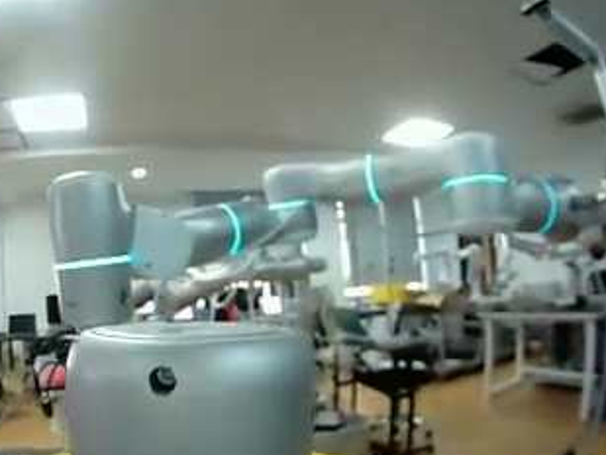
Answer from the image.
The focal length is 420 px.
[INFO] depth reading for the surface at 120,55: 2.4 m
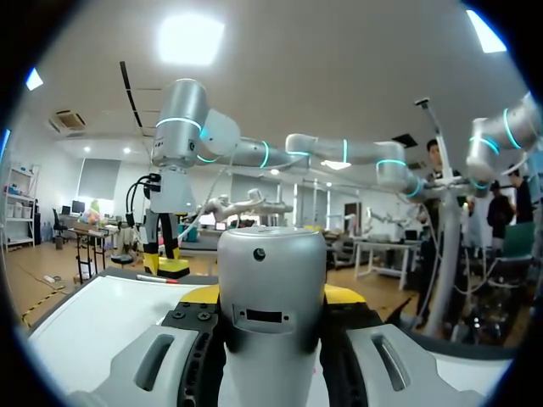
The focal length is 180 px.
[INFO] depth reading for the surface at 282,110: 2.4 m
